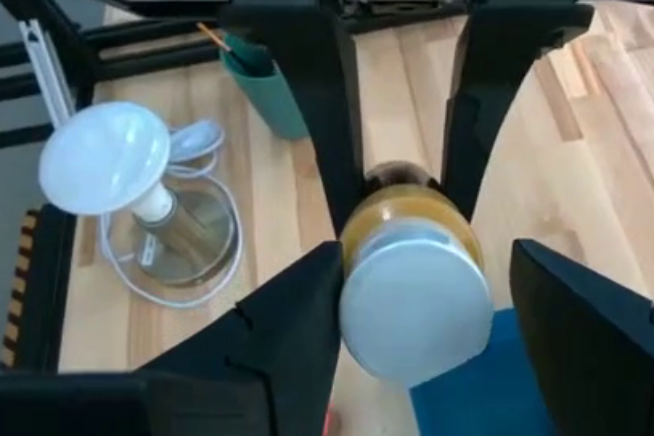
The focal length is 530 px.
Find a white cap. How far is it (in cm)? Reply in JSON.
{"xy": [415, 304], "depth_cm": 8.8}
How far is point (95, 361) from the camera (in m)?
0.470
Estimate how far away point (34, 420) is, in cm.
3.3
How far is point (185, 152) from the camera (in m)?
0.548
